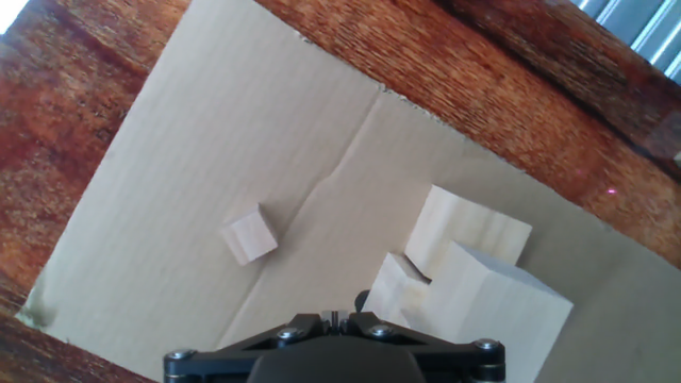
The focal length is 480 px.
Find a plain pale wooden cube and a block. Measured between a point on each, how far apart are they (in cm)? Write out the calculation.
Plain pale wooden cube: pixel (247, 232), depth ≈ 34.0 cm
Block: pixel (487, 301), depth ≈ 27.8 cm
Offset in the image plane ≈ 15.5 cm
Depth offset = 34.0 - 27.8 = 6.2 cm
Straight-line distance = √(offset in the image plane² + depth offset²) = √(15.5² + 6.2²) = 16.7 cm
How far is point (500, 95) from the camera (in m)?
0.389
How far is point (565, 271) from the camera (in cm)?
41.5
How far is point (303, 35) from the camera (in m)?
0.359
